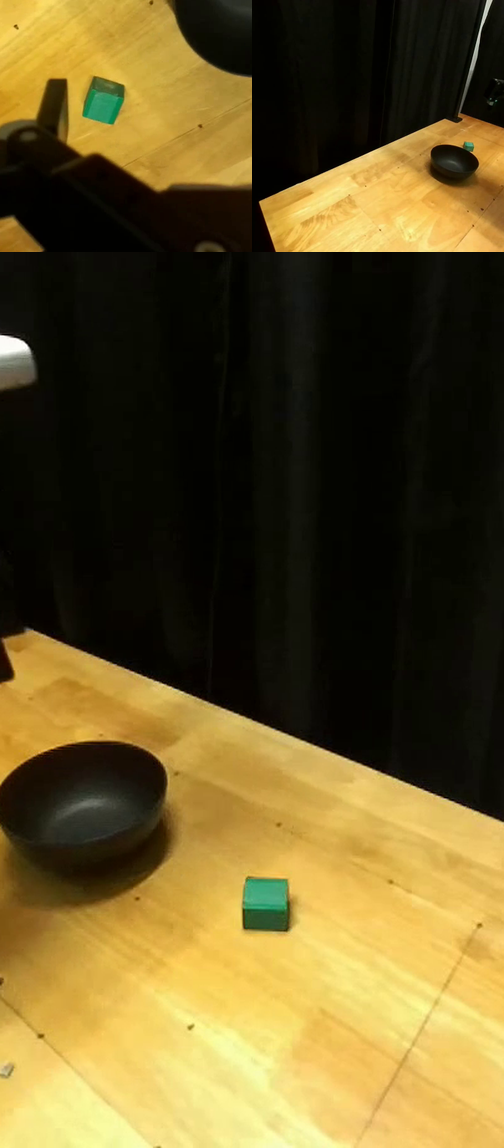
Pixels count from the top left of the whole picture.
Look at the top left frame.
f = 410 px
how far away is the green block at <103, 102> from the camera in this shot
Close to 452 millimeters.
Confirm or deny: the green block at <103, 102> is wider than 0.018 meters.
Yes.
